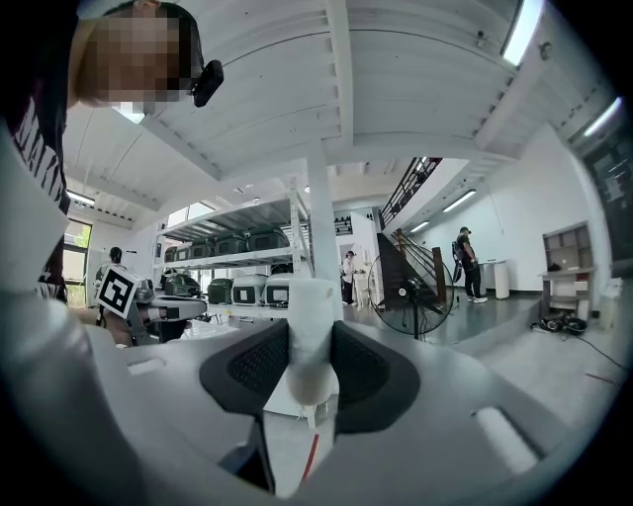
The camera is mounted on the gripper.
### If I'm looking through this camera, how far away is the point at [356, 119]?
I'd estimate 129.7 cm.

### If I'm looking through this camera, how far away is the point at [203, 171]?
I'd estimate 162.2 cm.

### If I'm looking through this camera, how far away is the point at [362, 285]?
I'd estimate 347.6 cm.

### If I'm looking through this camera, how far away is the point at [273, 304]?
I'd estimate 107.3 cm.

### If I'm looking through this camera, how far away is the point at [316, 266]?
I'd estimate 138.5 cm.

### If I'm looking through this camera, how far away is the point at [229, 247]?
I'd estimate 115.5 cm.

